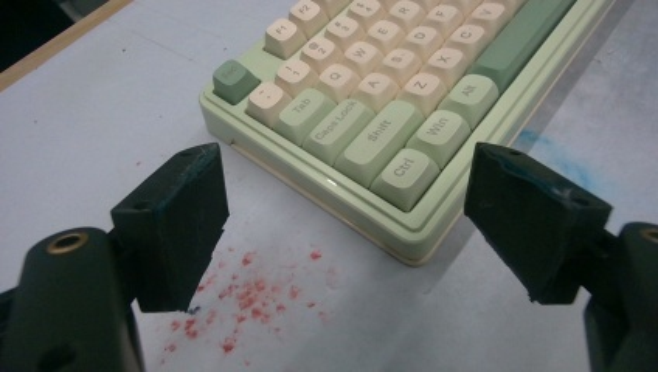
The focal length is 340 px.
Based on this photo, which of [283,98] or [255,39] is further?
[255,39]

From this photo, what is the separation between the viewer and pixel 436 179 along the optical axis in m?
0.130

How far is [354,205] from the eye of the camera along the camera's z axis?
132 mm

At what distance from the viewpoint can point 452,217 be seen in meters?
0.133

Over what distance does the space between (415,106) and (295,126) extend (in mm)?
52

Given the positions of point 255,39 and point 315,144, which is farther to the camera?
point 255,39

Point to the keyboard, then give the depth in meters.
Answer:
[349,177], 0.137 meters

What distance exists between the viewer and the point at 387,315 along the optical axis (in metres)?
0.128

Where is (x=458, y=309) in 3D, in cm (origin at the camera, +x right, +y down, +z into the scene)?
(4.8, 4.5, 12.4)

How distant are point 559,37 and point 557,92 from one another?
0.025 m

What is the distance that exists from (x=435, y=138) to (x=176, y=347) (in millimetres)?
136

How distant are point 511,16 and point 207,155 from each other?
16.0cm

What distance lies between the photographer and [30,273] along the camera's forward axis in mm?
61

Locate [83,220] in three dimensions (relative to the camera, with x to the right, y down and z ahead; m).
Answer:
(-0.140, 0.019, 0.190)

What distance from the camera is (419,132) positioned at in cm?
13.4

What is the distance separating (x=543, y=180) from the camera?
7.8 centimetres

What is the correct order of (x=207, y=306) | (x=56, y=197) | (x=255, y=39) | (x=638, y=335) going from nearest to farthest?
(x=638, y=335), (x=207, y=306), (x=56, y=197), (x=255, y=39)

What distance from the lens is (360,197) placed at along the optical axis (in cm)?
13.2
